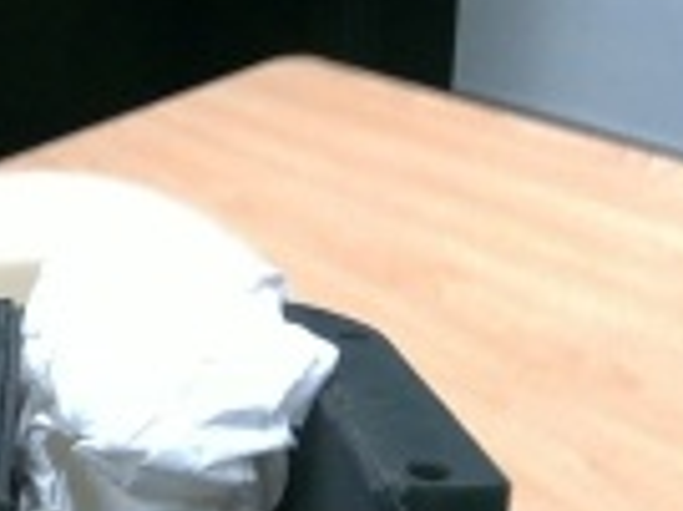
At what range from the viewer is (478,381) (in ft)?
1.560

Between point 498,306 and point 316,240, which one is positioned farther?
point 316,240

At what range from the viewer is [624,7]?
6.366 ft

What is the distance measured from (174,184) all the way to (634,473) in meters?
0.332

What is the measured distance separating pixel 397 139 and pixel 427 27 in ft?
3.996

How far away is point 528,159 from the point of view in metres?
0.666

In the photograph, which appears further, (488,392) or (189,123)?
(189,123)

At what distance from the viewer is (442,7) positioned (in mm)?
1875

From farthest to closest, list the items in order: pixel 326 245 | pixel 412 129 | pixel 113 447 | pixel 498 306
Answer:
pixel 412 129 → pixel 326 245 → pixel 498 306 → pixel 113 447

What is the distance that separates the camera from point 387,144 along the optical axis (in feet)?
2.287

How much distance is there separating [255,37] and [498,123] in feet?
4.900

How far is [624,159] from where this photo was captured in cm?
65.9

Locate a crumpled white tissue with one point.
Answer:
(154, 452)

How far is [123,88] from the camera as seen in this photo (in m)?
1.968

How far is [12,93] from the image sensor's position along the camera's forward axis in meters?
1.812

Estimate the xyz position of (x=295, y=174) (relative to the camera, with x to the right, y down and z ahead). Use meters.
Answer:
(-0.029, -0.047, 0.666)

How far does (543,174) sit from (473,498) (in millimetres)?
582

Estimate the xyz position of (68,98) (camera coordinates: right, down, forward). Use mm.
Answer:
(-474, -278, 1894)
